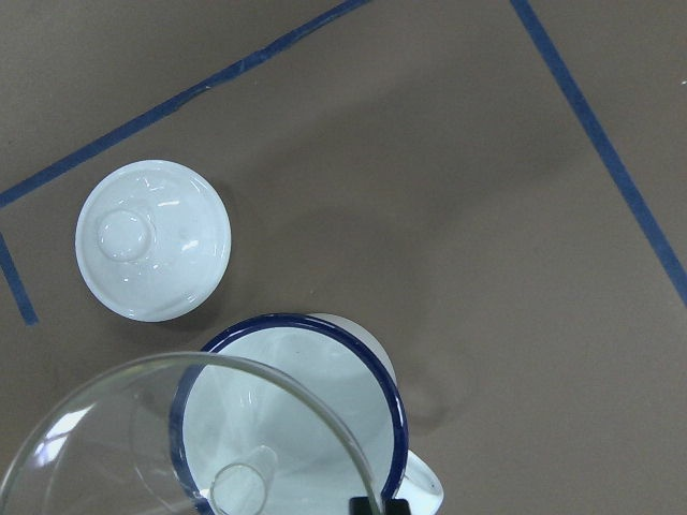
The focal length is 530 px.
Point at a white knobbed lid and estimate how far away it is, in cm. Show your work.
Pixel: (154, 239)
Endpoints: (153, 160), (153, 322)
Apparent size = 322 - 160 = 162 px
Physical size ≈ 10.0 cm
Depth = focal length · physical size / apparent size = 530 · 10.0 / 162 = 32.7 cm
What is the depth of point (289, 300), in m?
0.33
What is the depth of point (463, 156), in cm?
32.3
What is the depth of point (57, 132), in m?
0.35
